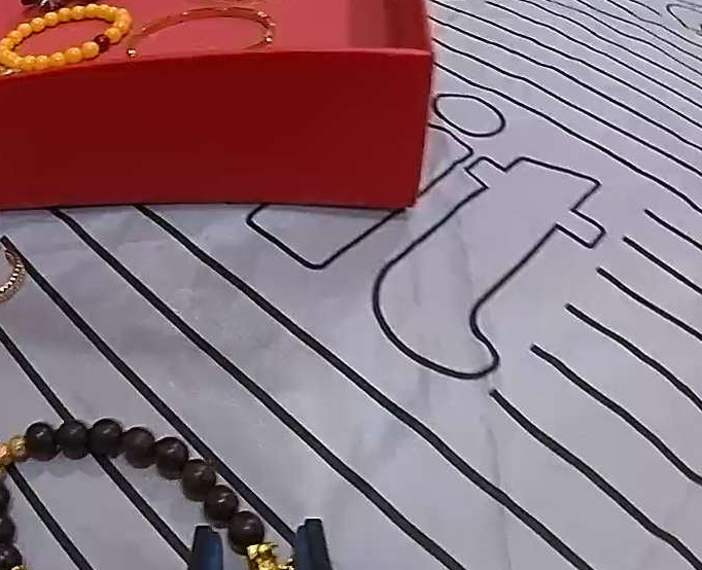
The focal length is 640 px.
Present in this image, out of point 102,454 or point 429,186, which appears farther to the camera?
point 429,186

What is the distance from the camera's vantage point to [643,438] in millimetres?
137

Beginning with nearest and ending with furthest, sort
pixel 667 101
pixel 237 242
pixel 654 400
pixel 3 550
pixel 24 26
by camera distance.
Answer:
pixel 3 550 < pixel 654 400 < pixel 237 242 < pixel 667 101 < pixel 24 26

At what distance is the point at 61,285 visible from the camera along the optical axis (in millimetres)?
162

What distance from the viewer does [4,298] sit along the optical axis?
0.16 metres

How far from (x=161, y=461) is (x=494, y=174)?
13.1cm

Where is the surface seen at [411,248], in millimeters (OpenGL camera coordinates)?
(16, 10, -172)

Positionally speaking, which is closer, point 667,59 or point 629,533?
point 629,533

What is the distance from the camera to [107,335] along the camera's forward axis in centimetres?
15.2

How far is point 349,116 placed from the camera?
154 mm

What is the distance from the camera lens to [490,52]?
9.83 inches

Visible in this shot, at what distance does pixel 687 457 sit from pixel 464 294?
2.74 inches

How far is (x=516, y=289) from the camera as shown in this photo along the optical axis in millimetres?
165

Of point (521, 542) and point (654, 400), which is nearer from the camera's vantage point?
point (521, 542)

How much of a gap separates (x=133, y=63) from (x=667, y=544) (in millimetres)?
163

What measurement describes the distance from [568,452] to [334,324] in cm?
6.3

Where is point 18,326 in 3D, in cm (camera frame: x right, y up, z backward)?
(-8.8, -0.9, -15.3)

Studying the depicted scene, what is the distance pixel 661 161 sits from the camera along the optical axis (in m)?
0.21

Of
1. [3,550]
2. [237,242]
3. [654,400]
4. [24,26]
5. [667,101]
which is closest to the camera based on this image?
[3,550]

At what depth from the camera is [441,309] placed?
15.9cm

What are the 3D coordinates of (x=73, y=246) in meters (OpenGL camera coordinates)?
(-0.078, 0.013, -0.171)

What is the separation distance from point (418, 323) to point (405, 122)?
50mm

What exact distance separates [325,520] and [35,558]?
0.06m
